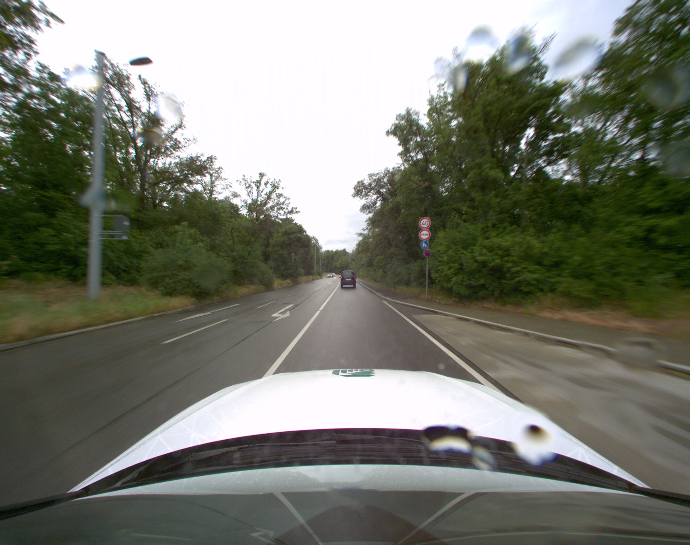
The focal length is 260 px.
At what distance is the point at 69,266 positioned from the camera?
1443 centimetres

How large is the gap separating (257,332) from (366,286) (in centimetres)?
2056

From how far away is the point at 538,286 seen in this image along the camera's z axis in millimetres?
9421

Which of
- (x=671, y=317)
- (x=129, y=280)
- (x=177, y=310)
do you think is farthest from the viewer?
(x=129, y=280)

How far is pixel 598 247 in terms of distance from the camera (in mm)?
9099

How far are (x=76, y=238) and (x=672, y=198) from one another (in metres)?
25.8

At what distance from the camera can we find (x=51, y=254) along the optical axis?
1408 cm

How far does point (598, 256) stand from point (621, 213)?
281 cm

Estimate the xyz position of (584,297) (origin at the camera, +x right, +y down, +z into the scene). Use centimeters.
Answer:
(740, 81, 815)

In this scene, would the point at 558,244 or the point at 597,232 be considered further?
the point at 558,244

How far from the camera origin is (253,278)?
75.7 ft

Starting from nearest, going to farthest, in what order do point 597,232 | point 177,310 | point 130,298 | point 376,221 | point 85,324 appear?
point 85,324 < point 597,232 < point 130,298 < point 177,310 < point 376,221

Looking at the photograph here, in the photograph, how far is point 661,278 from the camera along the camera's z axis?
705 cm

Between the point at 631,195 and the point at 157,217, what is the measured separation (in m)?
33.3

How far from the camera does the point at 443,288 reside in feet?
40.5

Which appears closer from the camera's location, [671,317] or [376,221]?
[671,317]

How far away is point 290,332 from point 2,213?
1838 centimetres

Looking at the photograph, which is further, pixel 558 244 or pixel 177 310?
pixel 177 310

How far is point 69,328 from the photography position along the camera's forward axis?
22.3ft

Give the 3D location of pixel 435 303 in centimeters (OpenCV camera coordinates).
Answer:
(388, 144, 1168)

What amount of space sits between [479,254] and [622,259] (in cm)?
414

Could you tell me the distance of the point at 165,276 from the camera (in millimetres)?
12070

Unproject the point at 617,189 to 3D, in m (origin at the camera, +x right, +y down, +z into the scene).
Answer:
(9.52, -2.86, 9.18)
